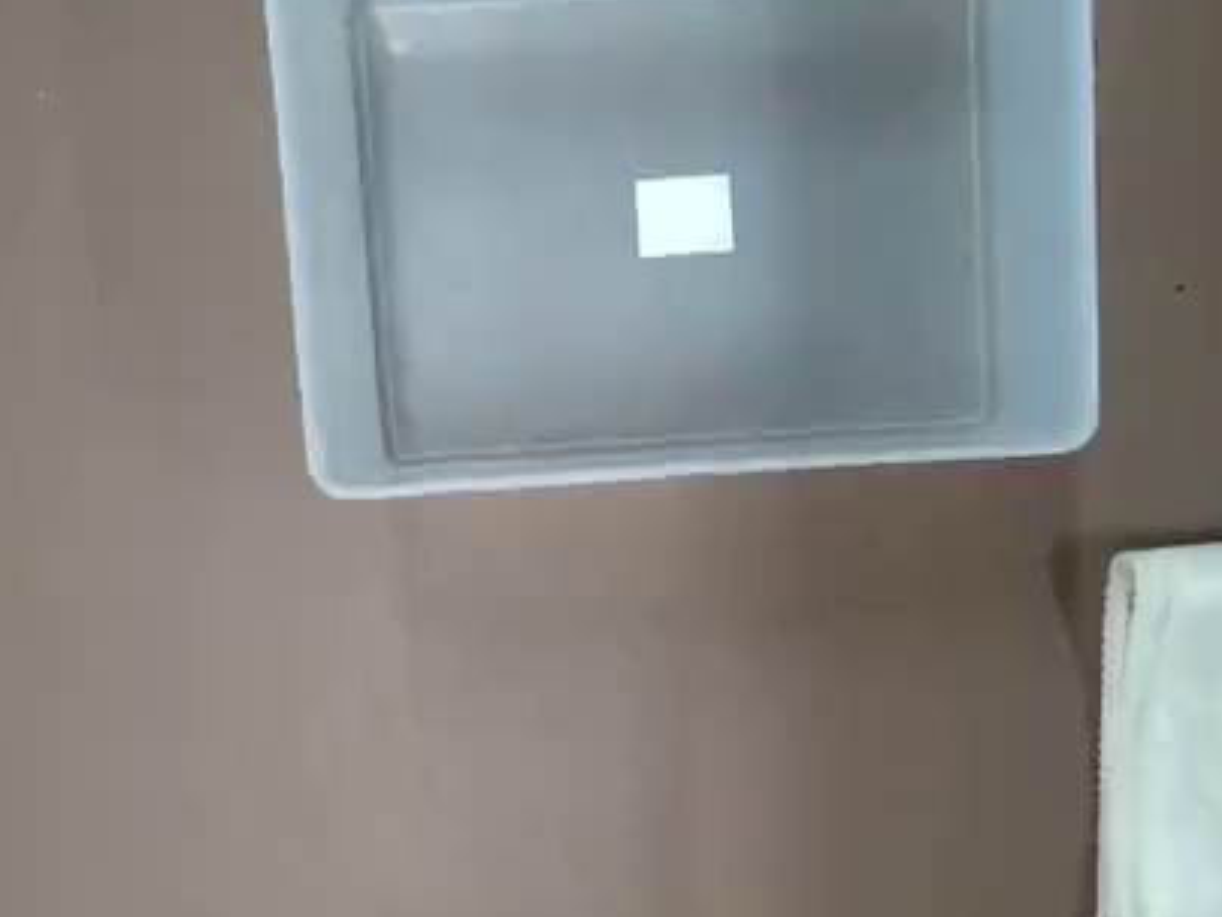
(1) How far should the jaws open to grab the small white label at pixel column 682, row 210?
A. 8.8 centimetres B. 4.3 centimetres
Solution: B
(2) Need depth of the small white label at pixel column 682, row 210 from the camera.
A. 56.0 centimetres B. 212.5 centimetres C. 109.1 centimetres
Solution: A
